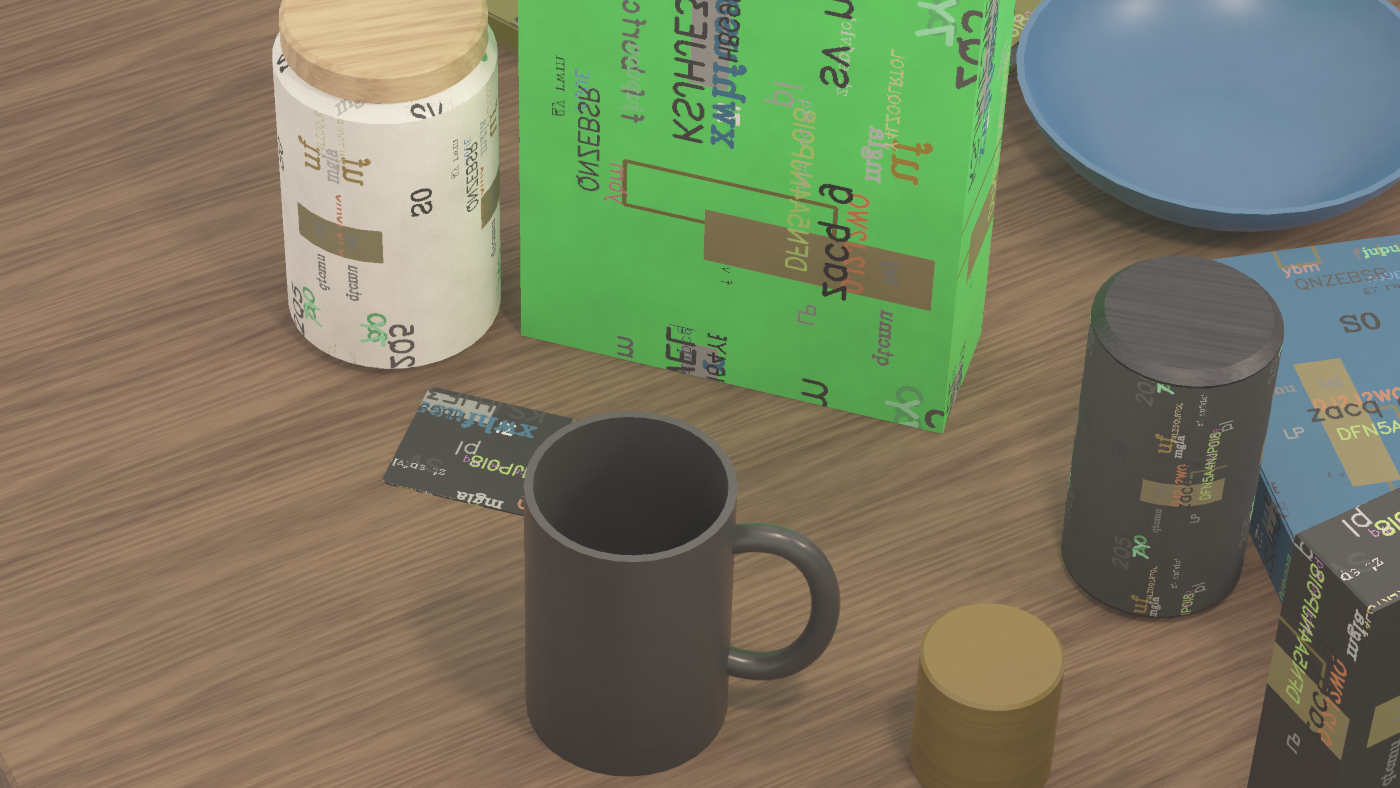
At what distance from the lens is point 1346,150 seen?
5.061 feet

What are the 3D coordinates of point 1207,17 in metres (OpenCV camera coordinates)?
(0.212, -0.158, 1.588)

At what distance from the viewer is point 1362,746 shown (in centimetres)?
117.7

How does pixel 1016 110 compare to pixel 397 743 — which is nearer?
pixel 397 743

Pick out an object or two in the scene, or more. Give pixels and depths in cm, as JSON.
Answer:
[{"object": "cylinder", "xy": [986, 699], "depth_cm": 125.7}, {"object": "jar", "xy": [389, 176], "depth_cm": 137.0}]

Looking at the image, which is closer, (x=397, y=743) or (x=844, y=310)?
(x=397, y=743)

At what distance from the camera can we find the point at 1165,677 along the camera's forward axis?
133.9 cm

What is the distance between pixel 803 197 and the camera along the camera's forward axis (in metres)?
1.37

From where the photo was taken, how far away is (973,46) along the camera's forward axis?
51.11 inches

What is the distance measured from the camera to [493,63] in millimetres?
1378

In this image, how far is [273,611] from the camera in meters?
1.35

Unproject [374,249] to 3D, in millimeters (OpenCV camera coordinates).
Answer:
(-120, -53, 1394)

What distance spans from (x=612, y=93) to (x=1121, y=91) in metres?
0.29

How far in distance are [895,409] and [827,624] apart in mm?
164

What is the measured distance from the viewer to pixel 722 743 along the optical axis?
1.31m

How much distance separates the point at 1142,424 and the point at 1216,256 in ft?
0.74

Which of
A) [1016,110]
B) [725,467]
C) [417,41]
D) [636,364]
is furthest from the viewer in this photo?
[1016,110]

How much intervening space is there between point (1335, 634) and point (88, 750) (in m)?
0.43
